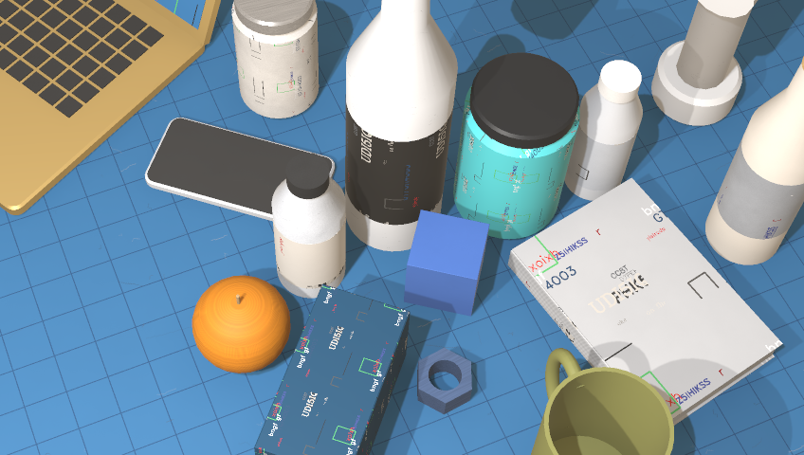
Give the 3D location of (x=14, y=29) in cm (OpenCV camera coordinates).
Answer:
(-32.6, -16.7, 114.7)

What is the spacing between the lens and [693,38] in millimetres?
1077

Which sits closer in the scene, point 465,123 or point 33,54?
point 465,123

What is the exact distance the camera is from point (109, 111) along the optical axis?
110.8 cm

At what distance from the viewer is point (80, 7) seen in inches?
45.77

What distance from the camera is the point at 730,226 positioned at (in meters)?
1.039

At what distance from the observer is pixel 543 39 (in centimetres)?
118.0

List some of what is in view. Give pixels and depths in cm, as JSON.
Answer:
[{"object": "jar", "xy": [516, 144], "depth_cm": 96.3}, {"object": "book", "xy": [644, 300], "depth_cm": 102.4}]

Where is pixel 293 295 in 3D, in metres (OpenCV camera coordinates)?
(-0.083, 0.052, 1.040)

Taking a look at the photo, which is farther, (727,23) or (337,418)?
(727,23)

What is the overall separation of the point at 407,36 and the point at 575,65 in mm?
327

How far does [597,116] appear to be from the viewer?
101.2cm

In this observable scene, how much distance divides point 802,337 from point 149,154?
0.534m

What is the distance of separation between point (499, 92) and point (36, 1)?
43.6 cm

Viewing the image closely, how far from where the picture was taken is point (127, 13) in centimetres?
116.0

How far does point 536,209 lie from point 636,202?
0.089 meters

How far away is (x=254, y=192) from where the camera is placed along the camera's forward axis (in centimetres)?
107.7

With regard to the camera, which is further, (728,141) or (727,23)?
(728,141)
